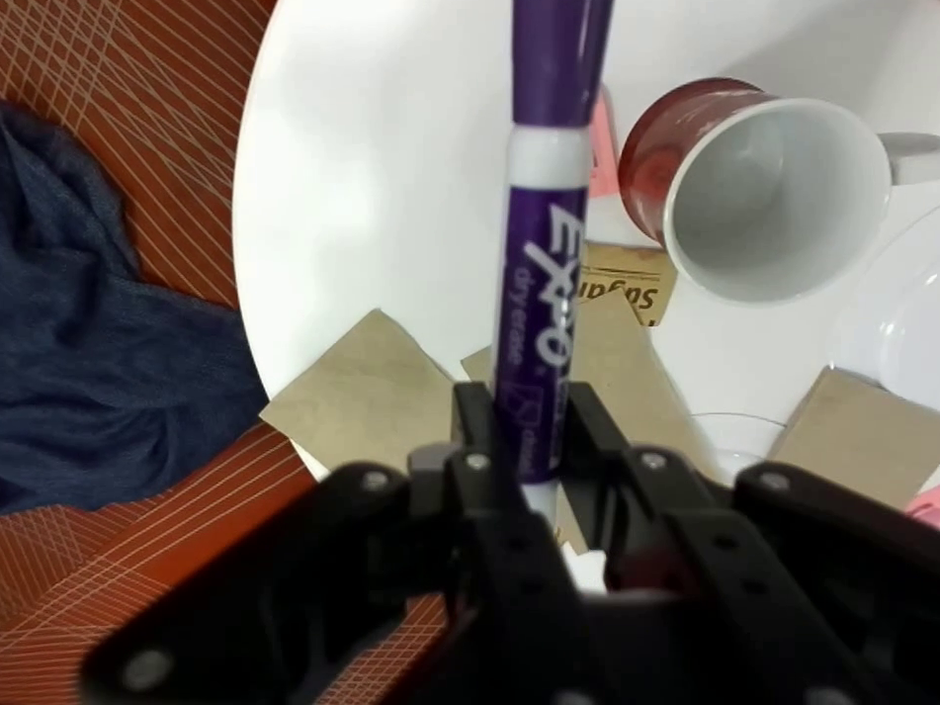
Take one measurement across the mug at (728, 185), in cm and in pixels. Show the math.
True size: about 12.4 cm
Endpoints: (623, 152), (877, 232)
Size in pixels = sqrt((877 - 623)^2 + (232 - 152)^2) = 266 px
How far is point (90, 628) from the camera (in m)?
0.88
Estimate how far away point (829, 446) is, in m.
0.46
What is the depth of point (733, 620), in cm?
8.2
